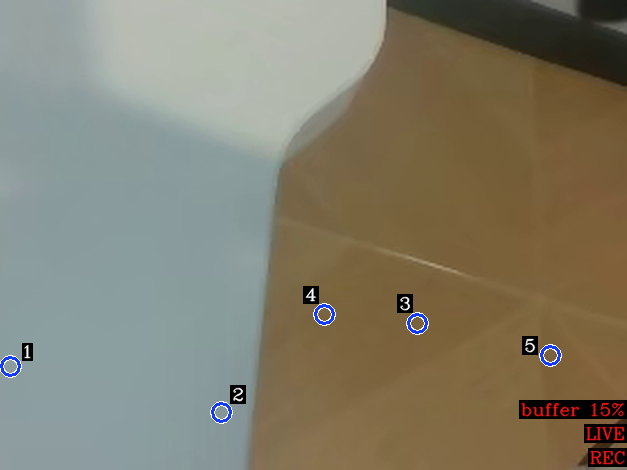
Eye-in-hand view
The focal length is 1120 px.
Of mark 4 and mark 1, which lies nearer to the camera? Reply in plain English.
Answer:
That's mark 1.
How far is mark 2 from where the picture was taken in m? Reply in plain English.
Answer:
It's 0.26 m away.
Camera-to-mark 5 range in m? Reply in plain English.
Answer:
Maybe 1.44 m.
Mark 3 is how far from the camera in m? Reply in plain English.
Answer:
Mark 3 sits about 1.39 m away.
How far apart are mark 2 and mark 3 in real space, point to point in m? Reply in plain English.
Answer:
Around 1.14 m, point to point.
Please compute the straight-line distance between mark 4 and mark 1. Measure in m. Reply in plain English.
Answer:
approx 1.11 m
